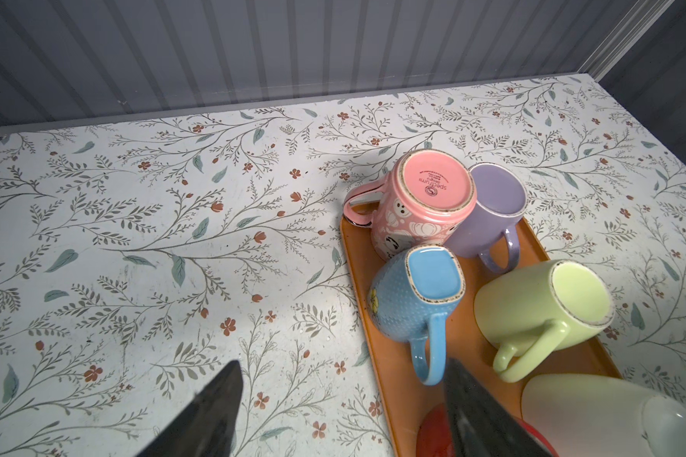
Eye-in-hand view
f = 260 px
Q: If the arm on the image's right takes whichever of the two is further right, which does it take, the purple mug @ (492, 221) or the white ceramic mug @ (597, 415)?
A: the white ceramic mug
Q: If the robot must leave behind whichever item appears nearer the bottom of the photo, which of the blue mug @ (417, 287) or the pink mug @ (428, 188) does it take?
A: the pink mug
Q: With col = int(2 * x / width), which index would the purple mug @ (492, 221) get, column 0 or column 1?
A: column 1
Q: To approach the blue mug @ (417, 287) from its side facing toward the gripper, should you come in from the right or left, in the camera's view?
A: left
